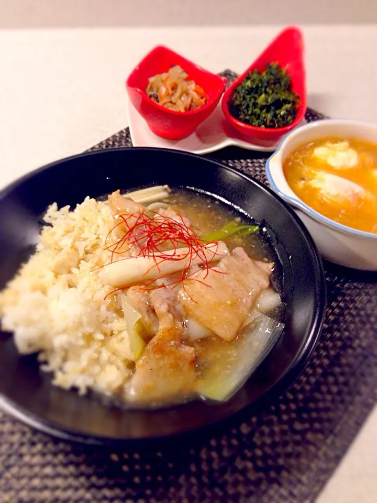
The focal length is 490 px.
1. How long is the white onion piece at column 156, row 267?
The length of the white onion piece at column 156, row 267 is about 0.086 m.
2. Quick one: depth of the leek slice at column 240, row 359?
Looking through the camera, the leek slice at column 240, row 359 is about 0.294 m away.
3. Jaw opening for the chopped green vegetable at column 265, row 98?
To grasp the chopped green vegetable at column 265, row 98, the gripper must open about 0.056 m.
